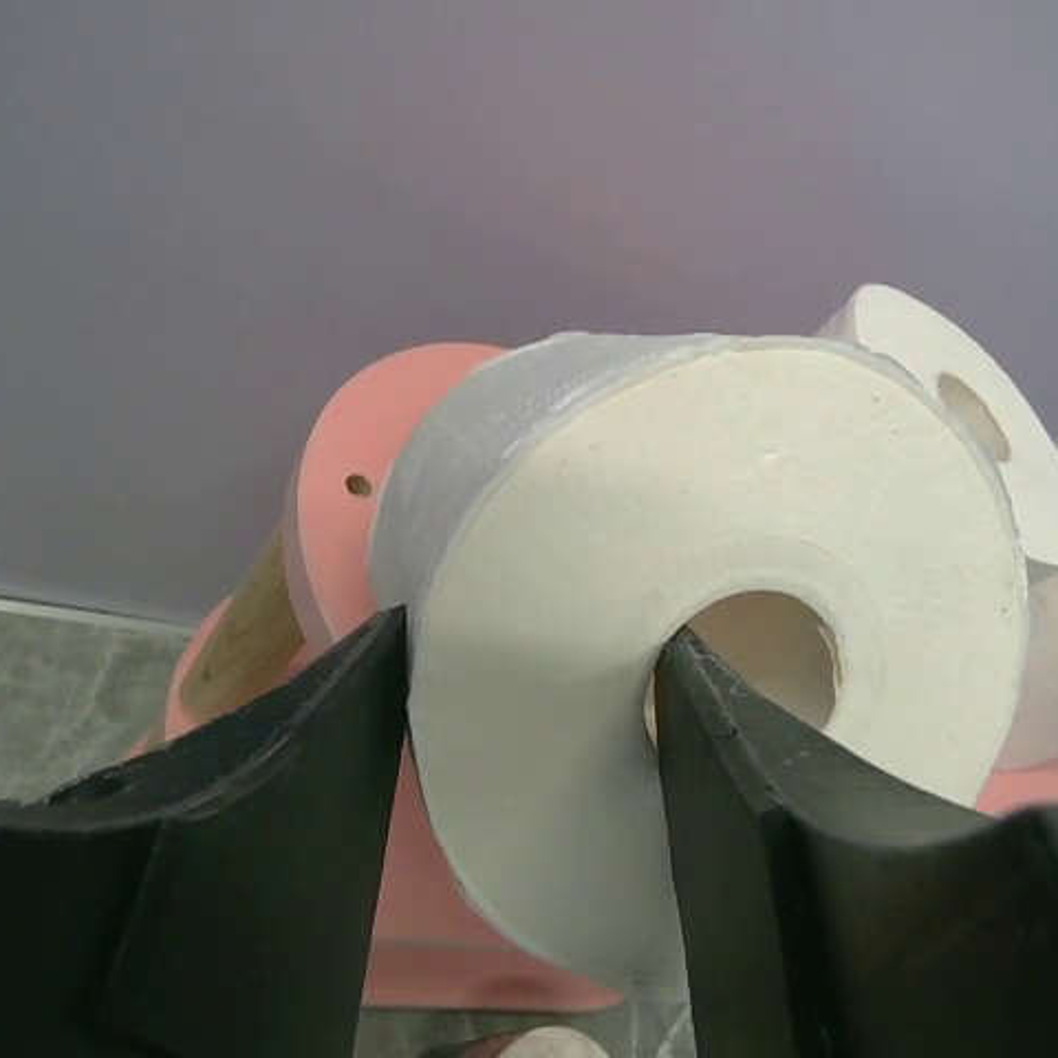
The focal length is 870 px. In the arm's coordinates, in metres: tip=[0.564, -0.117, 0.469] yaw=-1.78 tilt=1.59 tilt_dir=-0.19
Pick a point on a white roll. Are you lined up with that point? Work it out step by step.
White roll: at (607, 486)
Going straight down, the gripper lands at: (533, 636)
Gap right in the picture ~ -0.009 m (measured in the arm's xy plane; from this camera angle, the point appears right of the landing spot)
Gap up in the picture ~ 0.001 m
Picture right, in the arm's axes = (cos(yaw), sin(yaw)) = (cos(-1.78), sin(-1.78)) = (-0.208, -0.978)
Picture up, in the arm's axes = (-sin(yaw), cos(yaw)) = (0.978, -0.208)
Move = gap right * picture right + gap up * picture up = -0.009 * (-0.208, -0.978) + 0.001 * (0.978, -0.208) = (0.003, 0.009) m
New position = tip + move = (0.564, -0.117) + (0.003, 0.009) = (0.567, -0.108) m
Distance to move = sqrt(0.003**2 + 0.009**2) = 0.009 m
Lined up (within 0.02 m)? 0.009 < 0.02, so yes
